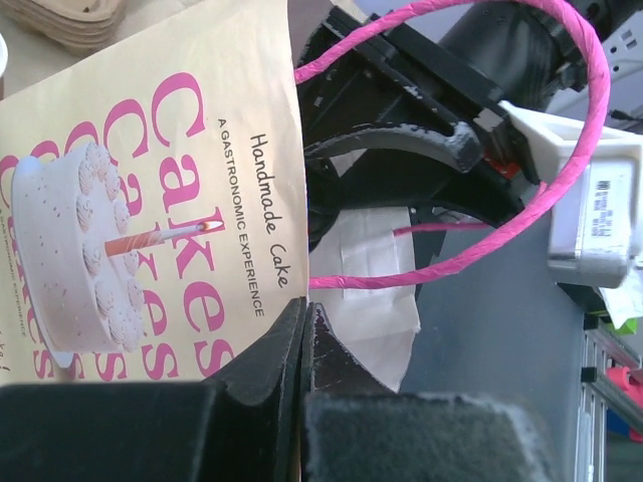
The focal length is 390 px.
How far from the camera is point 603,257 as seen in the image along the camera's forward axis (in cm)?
12.9

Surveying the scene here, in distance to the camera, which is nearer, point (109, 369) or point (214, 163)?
point (214, 163)

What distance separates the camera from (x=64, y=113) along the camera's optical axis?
18.6cm

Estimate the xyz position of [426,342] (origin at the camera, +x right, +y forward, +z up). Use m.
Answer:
(0.136, 0.541, -0.137)

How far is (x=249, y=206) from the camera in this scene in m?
0.149

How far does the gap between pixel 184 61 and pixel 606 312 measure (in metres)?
0.890

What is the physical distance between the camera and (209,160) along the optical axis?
15.3 cm

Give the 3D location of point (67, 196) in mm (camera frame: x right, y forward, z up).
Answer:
(-126, 188, 23)

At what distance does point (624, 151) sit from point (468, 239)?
554mm

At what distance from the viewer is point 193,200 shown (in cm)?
15.9

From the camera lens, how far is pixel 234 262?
15.4cm

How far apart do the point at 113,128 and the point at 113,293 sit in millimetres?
77

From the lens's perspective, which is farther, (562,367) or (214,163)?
(562,367)

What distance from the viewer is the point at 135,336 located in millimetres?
184

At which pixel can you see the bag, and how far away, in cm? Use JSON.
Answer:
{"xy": [151, 201], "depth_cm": 16.8}

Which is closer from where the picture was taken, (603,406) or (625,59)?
(625,59)

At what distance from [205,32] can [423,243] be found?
496mm

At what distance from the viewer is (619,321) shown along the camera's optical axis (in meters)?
0.750
